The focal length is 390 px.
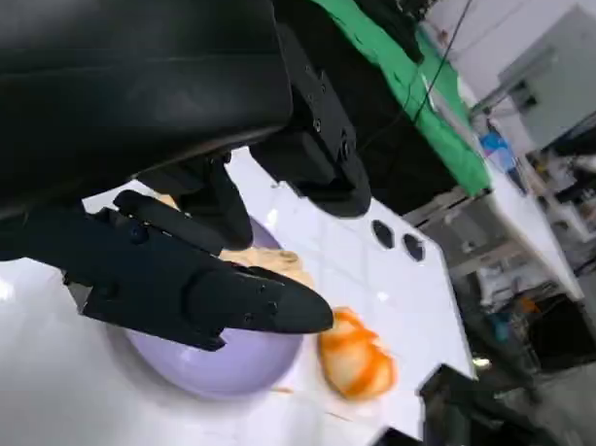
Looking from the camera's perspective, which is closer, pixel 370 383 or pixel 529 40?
pixel 370 383

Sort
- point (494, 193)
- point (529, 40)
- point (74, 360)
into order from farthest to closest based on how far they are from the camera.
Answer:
point (529, 40) → point (494, 193) → point (74, 360)

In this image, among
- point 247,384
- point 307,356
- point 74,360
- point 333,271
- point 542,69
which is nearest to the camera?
point 74,360

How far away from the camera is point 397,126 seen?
3.162 feet

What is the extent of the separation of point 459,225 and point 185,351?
112.53 inches

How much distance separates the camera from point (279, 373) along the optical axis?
0.351m

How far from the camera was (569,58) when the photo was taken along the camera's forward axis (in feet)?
4.141

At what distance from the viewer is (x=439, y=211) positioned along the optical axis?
1112 mm

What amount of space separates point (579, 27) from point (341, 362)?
1510mm

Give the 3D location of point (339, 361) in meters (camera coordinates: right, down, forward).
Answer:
(0.044, 0.147, 0.405)

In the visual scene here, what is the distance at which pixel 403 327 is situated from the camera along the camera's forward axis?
0.546m

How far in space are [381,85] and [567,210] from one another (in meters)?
2.118

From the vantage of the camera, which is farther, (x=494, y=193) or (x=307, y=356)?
(x=494, y=193)

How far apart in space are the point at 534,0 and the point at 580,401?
6.864ft

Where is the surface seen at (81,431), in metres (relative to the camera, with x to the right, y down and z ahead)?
(-0.142, 0.138, 0.249)

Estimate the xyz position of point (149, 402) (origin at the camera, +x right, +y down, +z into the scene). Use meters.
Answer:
(-0.111, 0.135, 0.284)

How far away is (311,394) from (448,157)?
777 millimetres

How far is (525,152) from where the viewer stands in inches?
89.30

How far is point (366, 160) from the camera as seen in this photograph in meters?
1.046

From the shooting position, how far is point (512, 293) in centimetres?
203.9

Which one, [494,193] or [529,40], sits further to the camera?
[529,40]

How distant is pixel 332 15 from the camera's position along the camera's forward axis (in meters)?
0.820

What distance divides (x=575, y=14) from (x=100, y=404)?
1790 millimetres
